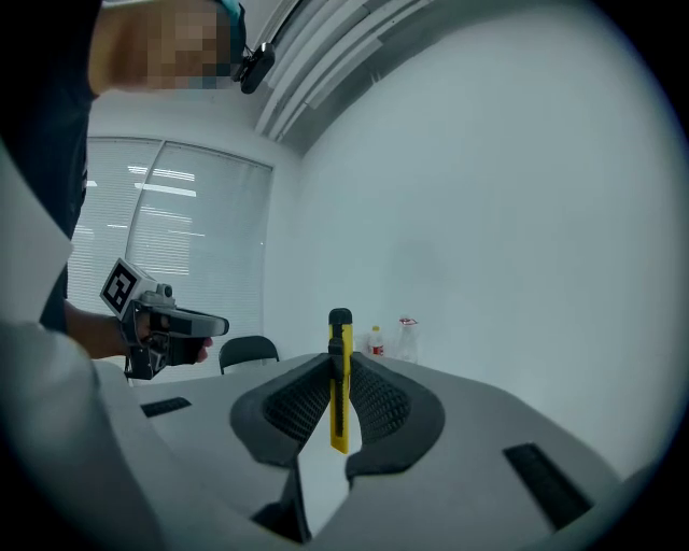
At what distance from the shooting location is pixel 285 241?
1456mm

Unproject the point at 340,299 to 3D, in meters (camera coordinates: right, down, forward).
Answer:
(-0.023, 0.149, 0.890)

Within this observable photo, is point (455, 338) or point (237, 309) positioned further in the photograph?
point (237, 309)

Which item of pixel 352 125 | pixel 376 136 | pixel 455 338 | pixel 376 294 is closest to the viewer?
pixel 455 338

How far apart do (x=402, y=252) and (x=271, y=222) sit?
1230mm

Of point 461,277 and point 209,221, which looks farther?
point 209,221

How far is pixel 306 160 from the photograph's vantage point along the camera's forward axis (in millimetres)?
1488

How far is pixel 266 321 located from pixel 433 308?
4.183 ft

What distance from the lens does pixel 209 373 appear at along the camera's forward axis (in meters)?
0.89

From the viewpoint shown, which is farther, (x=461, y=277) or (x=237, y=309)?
(x=237, y=309)

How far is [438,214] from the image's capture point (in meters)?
0.52

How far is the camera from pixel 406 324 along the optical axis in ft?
1.86

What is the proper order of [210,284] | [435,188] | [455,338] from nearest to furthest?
[455,338], [435,188], [210,284]

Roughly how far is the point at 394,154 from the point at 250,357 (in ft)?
5.30

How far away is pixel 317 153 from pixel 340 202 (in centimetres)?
80.9

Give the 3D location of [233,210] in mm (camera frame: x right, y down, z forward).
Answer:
(-946, -530, 1171)

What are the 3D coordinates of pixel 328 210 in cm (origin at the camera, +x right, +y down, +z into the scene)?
(-10.8, -42.4, 105.7)

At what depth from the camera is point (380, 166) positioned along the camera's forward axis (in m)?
0.74

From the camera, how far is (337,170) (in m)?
1.03

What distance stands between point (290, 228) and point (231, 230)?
1.727 feet

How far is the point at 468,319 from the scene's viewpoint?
0.42 meters

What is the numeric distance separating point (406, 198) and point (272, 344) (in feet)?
4.64

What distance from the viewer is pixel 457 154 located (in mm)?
456
